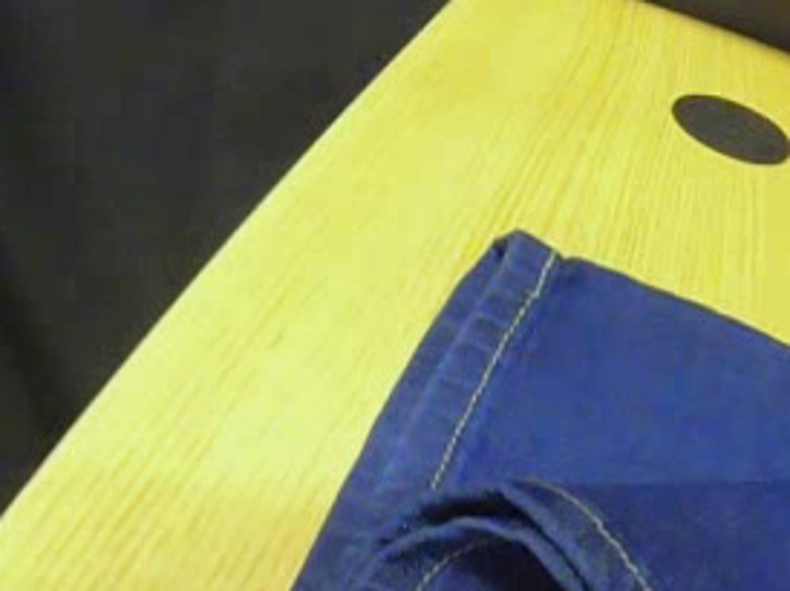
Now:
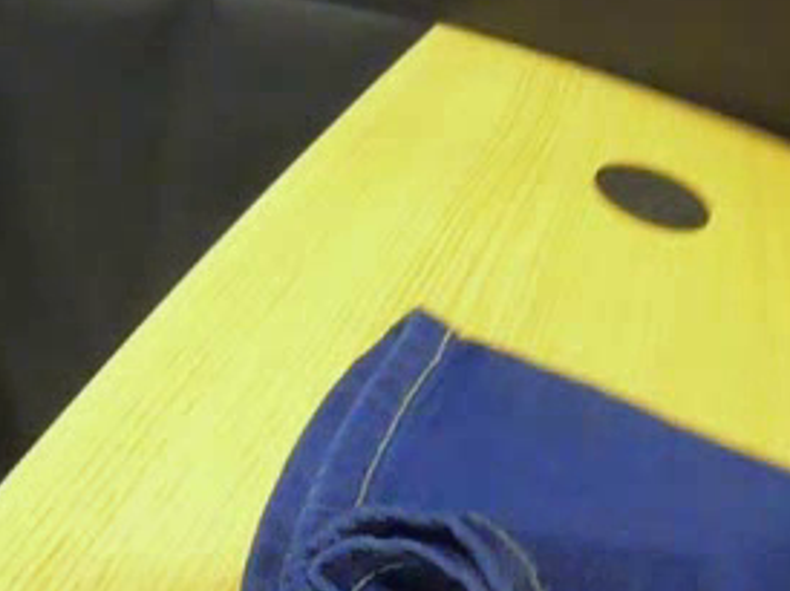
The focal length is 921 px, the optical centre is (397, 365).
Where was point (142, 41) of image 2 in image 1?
out of view
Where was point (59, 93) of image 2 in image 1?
[103, 32]
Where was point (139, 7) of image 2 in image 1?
out of view
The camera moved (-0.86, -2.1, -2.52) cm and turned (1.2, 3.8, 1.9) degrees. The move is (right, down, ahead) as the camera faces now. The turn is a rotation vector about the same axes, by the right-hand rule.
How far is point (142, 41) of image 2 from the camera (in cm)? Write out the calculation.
Match in image 1: out of view, so can't triangulate
Estimated depth ≈ 49.3 cm
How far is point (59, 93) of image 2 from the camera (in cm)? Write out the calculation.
Match in image 1: (103, 32)
Lens distortion: too large to triangulate
Estimated depth ≈ 51.9 cm
